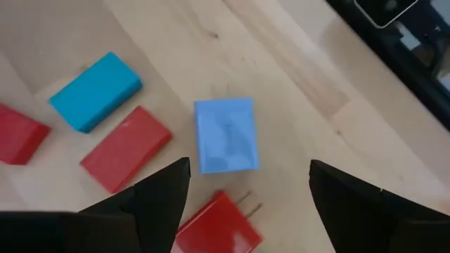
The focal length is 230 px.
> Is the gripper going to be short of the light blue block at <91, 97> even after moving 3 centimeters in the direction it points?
yep
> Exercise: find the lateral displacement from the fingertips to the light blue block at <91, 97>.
11.7 centimeters left.
